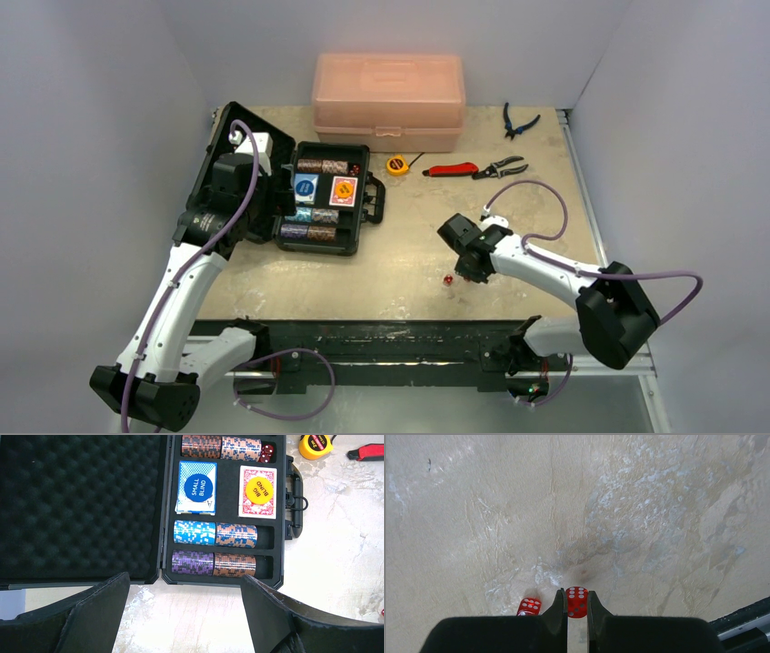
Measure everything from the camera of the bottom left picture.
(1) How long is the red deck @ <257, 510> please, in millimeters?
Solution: Estimated 90 millimeters.
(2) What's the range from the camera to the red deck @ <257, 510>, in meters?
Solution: About 0.337 meters.
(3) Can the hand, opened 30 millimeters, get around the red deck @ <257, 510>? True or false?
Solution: false
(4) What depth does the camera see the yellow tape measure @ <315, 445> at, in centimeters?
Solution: Looks like 39.4 centimeters.
